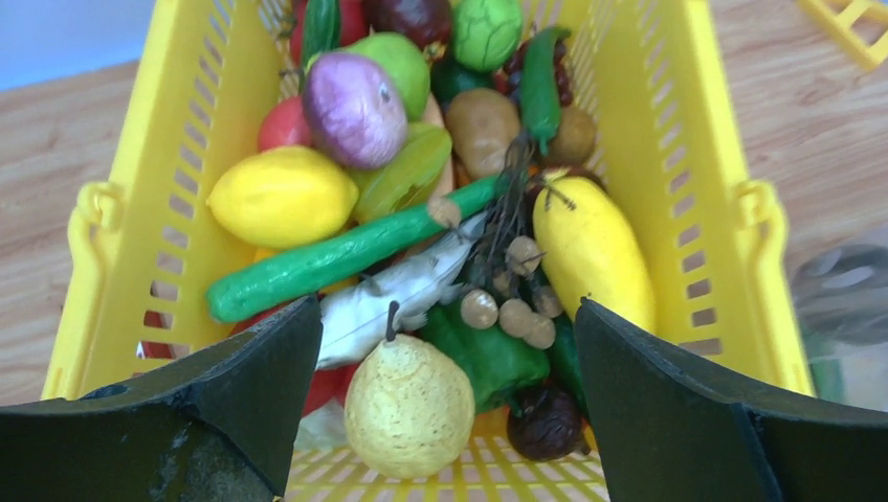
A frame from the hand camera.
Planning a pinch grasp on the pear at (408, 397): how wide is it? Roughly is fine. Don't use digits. Three inches.
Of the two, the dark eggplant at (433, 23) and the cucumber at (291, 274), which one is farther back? The dark eggplant.
